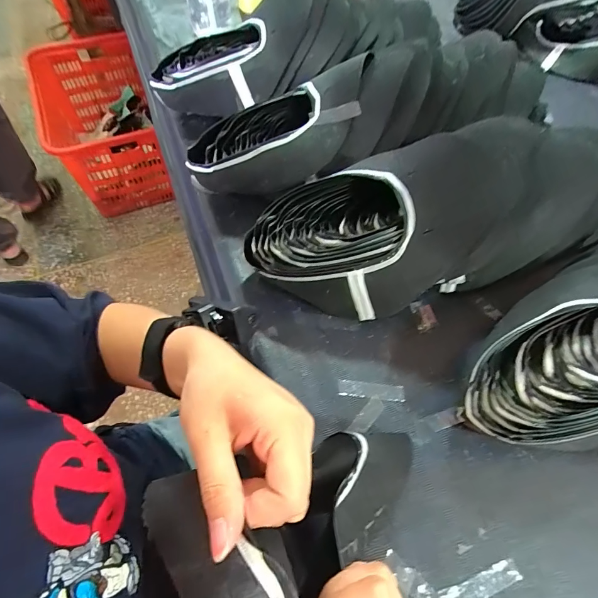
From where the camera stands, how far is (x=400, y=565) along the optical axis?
0.279m

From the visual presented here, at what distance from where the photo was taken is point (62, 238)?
142.5cm

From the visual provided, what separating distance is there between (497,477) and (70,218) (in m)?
1.687

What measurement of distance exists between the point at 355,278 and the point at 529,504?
10.15 inches

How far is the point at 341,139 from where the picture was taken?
1.379 ft

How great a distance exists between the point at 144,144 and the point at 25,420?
1326 millimetres

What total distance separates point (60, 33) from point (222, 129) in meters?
1.882

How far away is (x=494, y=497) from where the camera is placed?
0.312m

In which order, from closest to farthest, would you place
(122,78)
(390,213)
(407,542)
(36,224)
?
(407,542) → (390,213) → (36,224) → (122,78)

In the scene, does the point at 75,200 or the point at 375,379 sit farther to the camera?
the point at 75,200

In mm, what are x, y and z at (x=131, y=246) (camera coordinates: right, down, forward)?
(-673, -209, 1424)

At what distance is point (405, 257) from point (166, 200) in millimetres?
1335

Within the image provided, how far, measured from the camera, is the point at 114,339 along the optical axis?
0.983 feet

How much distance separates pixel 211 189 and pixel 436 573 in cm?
47.8

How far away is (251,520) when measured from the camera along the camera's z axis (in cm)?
15.8

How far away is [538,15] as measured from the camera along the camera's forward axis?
2.267 feet

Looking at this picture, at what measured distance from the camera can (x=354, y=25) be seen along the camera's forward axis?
519mm

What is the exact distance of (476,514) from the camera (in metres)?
0.304

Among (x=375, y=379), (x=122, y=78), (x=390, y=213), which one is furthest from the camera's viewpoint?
(x=122, y=78)

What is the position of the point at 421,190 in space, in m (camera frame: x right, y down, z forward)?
(0.115, -0.101, 0.339)

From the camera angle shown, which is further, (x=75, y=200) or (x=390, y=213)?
(x=75, y=200)

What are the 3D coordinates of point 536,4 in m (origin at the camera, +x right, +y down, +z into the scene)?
(0.430, -0.532, 0.676)

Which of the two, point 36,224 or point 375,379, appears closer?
point 375,379
